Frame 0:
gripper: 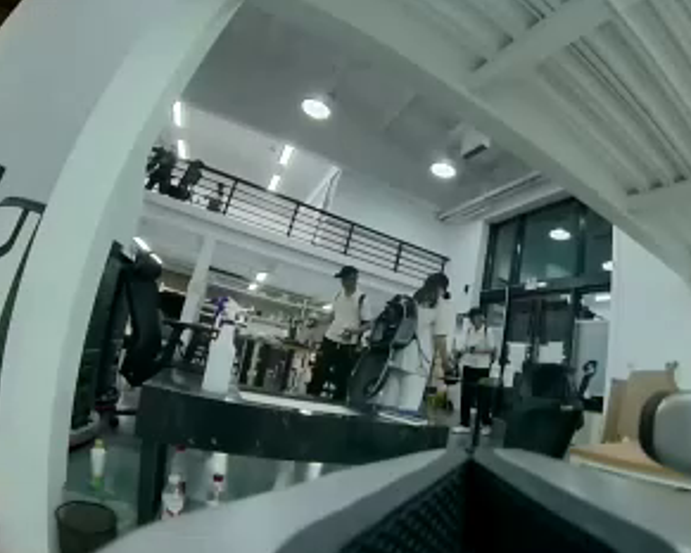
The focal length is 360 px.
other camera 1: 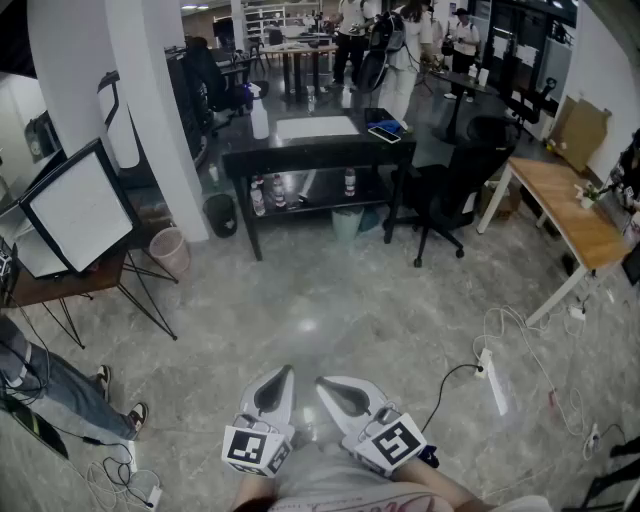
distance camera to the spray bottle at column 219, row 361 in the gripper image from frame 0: 1.10 m
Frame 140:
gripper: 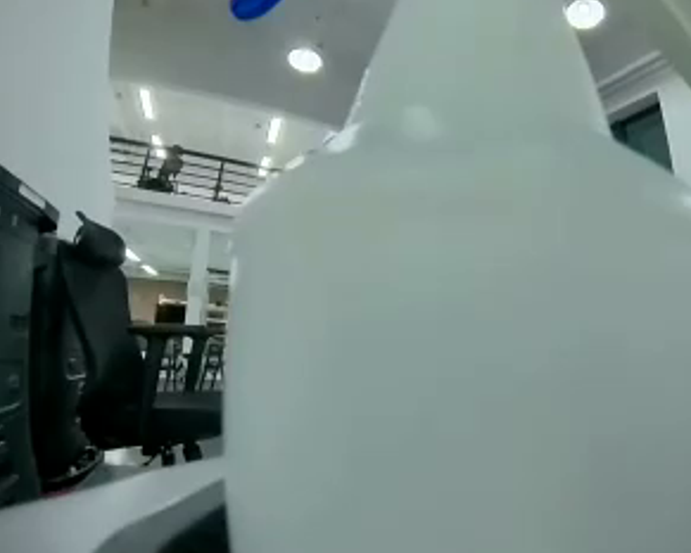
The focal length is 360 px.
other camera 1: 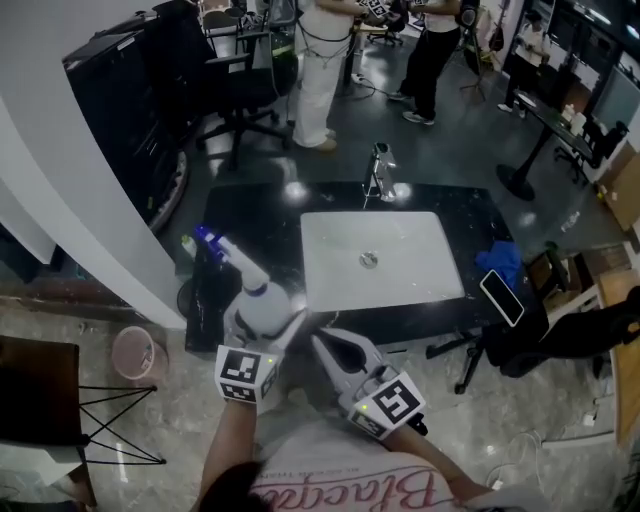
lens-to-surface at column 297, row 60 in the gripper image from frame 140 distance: 5.06 m
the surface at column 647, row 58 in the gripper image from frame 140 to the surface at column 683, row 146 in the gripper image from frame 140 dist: 1.48 m
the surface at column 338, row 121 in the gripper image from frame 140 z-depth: 7.04 m
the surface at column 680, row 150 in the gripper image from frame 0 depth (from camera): 1.66 m
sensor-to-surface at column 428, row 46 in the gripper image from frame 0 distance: 1.73 m
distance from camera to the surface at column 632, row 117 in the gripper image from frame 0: 1.67 m
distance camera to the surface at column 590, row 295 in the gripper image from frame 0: 4.68 m
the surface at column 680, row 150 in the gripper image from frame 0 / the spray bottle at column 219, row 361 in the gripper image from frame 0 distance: 2.91 m
